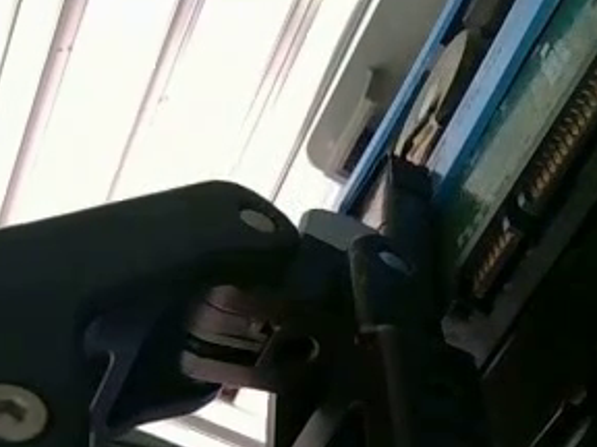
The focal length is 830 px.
1. I'd like the distance from the camera to pixel (324,54). Use meters.
0.333 meters.
2. I'd like the distance from the camera to pixel (297,195). Use meters.
0.359 meters.
3. I'd like the distance from the camera to pixel (548,71). Use meters.
0.130 meters.
